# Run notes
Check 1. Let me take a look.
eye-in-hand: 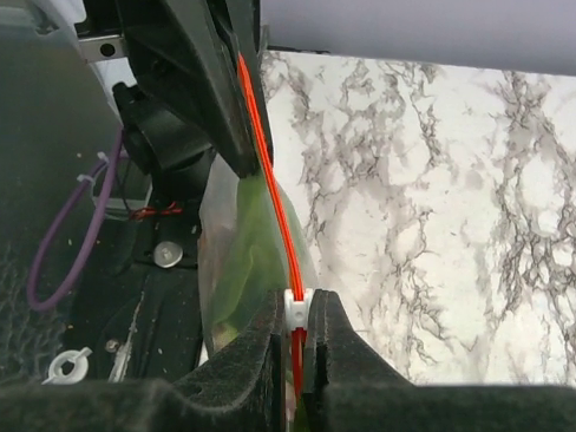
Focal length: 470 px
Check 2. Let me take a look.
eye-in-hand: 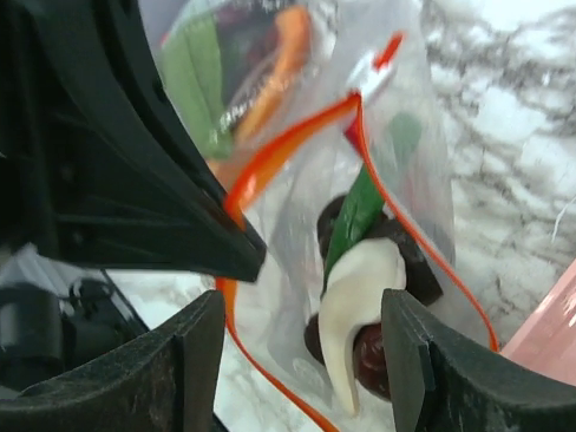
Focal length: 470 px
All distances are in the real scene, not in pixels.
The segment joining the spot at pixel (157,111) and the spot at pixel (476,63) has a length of 315 mm.
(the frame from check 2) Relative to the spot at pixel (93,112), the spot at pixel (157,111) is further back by 27 mm.
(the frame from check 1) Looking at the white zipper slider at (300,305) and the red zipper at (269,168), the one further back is the red zipper.
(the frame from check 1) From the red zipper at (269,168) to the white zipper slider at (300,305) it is 56 mm.
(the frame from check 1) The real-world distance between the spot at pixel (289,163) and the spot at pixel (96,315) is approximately 258 mm.
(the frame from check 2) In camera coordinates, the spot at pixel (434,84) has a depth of 407 mm.
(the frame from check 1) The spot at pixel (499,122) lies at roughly 572 mm from the camera.
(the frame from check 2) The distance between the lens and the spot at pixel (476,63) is 392 mm.
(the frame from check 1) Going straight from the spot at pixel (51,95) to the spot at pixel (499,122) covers 565 mm.
